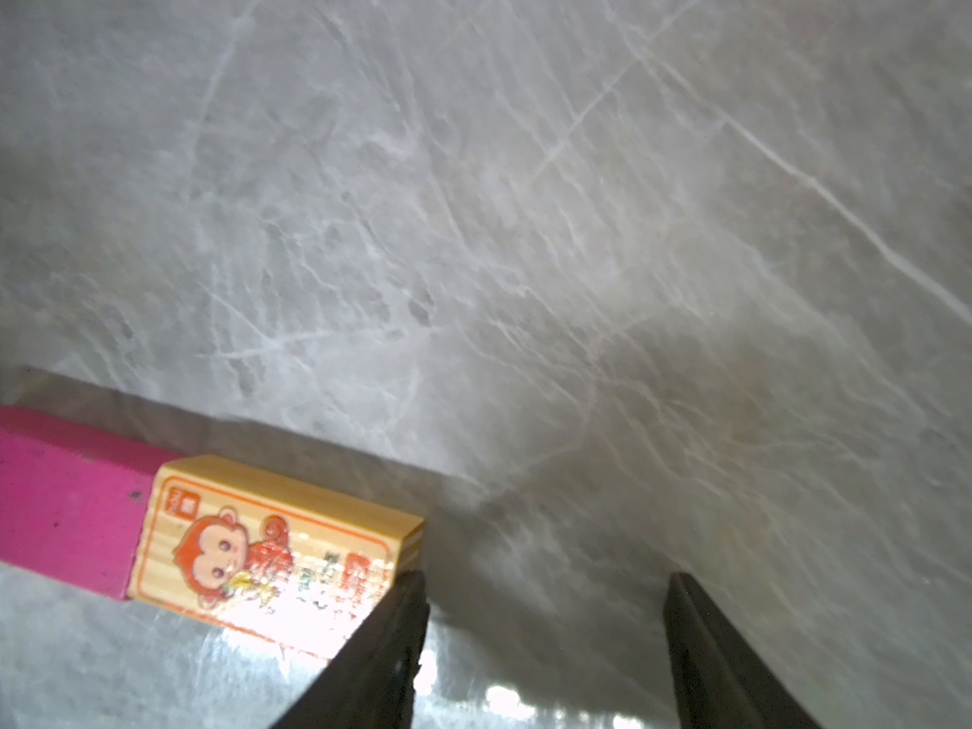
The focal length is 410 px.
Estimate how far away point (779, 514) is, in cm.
9.8
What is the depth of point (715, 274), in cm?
10.2
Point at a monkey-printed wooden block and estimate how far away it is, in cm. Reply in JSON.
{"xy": [266, 555], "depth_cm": 9.1}
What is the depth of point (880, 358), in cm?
9.9
